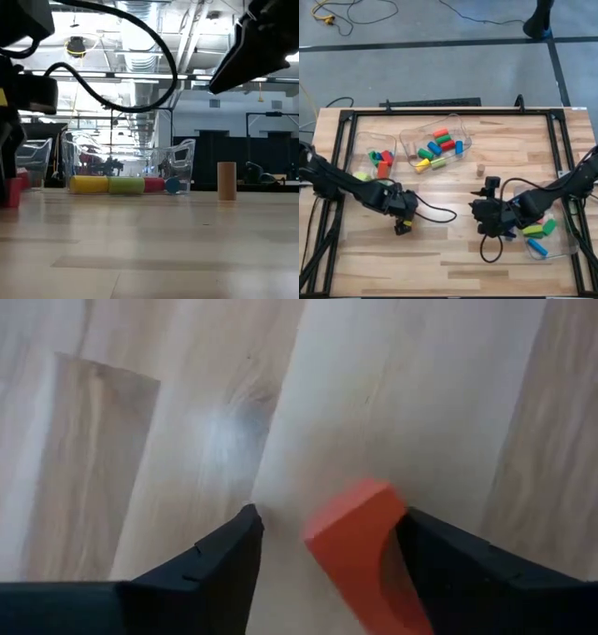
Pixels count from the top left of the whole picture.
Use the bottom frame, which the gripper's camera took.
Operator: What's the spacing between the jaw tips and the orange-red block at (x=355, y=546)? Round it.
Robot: around 2 centimetres
